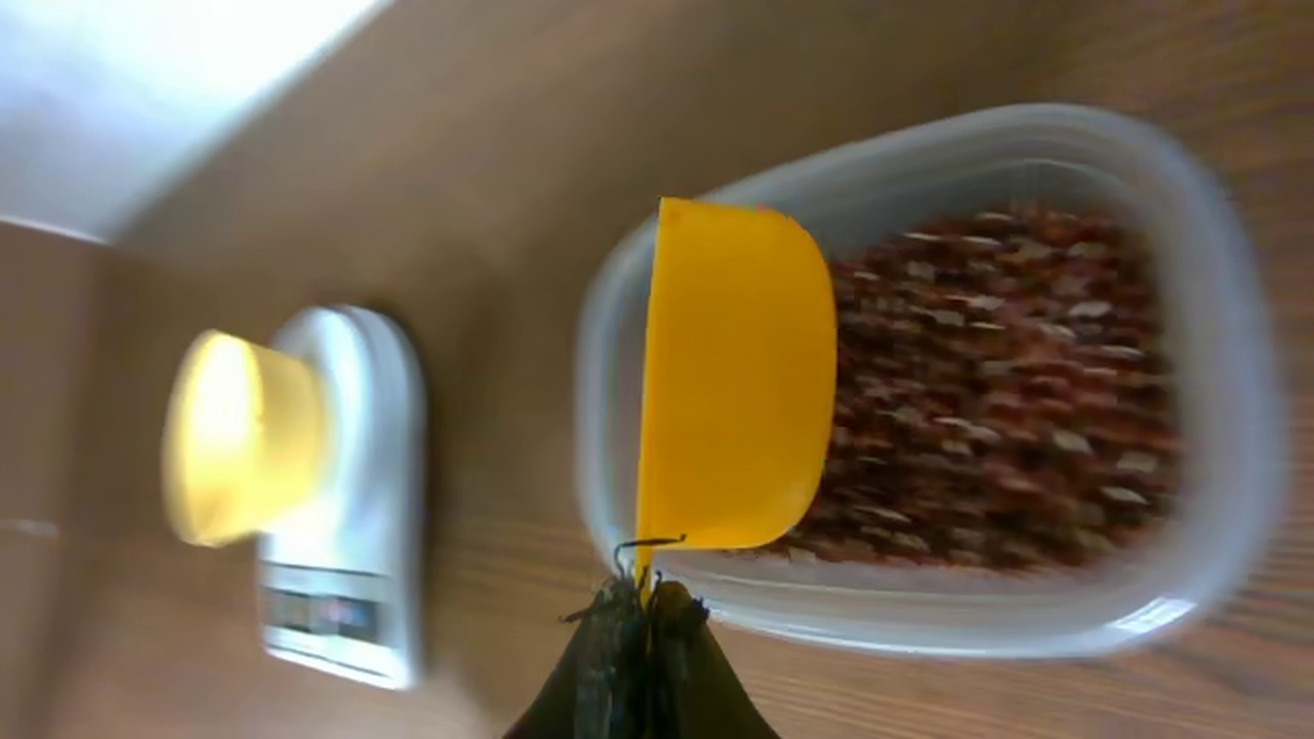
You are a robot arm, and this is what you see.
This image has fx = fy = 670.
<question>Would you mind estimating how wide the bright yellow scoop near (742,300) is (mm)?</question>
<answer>The real-world width of the bright yellow scoop near (742,300) is close to 33mm.</answer>
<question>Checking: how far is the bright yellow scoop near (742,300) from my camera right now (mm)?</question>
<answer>The z-distance from the camera to the bright yellow scoop near (742,300) is 115mm.</answer>
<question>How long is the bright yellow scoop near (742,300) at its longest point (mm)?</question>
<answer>At its longest, the bright yellow scoop near (742,300) measures roughly 60mm.</answer>
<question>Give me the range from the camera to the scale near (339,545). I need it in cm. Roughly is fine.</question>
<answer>The distance between the lens and the scale near (339,545) is 39cm.</answer>
